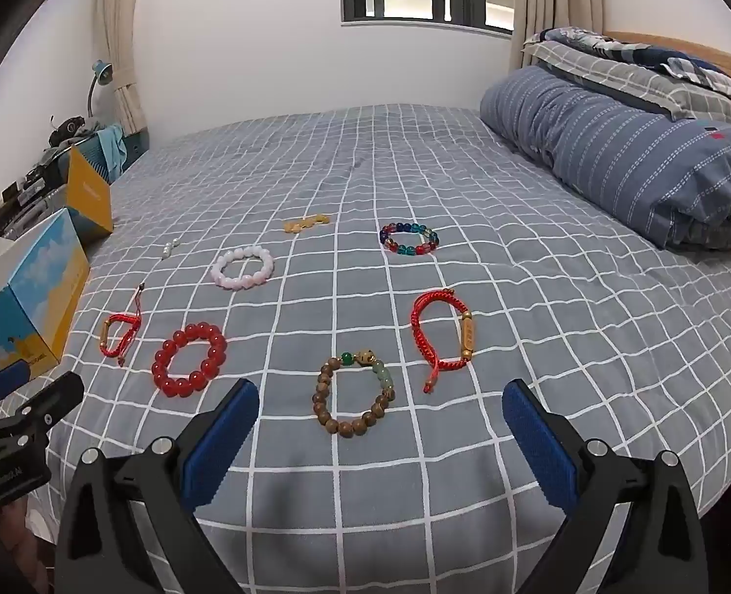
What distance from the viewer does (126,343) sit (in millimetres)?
230

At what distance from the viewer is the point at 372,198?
1.454 feet

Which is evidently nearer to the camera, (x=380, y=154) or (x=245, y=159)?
(x=380, y=154)

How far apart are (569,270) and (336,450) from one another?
0.29 metres

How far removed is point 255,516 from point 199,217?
46.3 cm

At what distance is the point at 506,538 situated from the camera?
10.6 centimetres

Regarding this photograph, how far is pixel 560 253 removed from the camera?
29.7 cm

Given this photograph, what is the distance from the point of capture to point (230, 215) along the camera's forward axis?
43.7 centimetres

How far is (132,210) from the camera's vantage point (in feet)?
1.87

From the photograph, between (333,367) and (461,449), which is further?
(333,367)

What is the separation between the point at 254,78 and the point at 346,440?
52.22 inches

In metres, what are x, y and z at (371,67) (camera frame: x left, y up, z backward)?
(-0.006, 0.900, -0.930)

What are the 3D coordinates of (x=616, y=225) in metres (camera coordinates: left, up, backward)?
(-0.386, 0.113, -0.337)

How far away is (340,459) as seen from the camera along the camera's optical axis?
15.3 centimetres

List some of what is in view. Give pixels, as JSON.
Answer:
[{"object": "brown bead bracelet", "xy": [357, 393]}, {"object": "rolled blue quilt", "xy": [635, 152]}]

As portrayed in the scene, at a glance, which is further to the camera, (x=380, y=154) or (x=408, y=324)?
(x=380, y=154)

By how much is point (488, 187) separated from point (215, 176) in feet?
2.10

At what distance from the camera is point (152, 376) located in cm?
20.1
